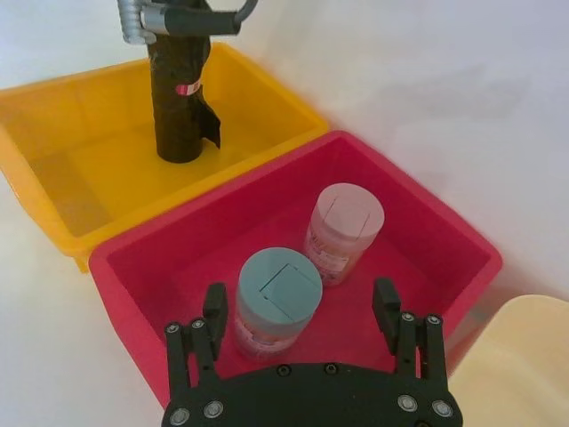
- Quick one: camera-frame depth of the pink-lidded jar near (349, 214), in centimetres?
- ~24.3cm
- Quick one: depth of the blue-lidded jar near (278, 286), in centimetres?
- ~19.9cm
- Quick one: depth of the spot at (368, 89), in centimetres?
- ~29.7cm
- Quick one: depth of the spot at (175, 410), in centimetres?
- ~10.1cm
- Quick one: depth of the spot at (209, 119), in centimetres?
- ~33.0cm
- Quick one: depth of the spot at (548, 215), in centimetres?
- ~23.5cm
